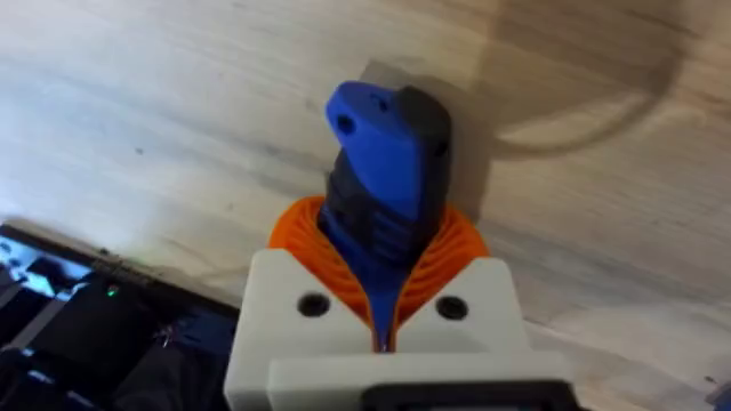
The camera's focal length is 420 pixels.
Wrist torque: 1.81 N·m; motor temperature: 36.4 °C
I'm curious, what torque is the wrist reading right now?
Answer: The wrist torque reading is 1.81 N·m.
From this vantage point, how far off is the point @ [383, 148] in mm?
Answer: I'd estimate 164 mm.
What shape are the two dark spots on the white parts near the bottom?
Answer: The two dark spots are round.
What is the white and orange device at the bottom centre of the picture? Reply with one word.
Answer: Gripper
Camera distance of the spot at [665, 387] in mm?
Answer: Around 246 mm.
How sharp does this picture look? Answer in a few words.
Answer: Somewhat soft and blurry.
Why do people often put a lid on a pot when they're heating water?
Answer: A lid traps heat and steam, so the water boils faster.
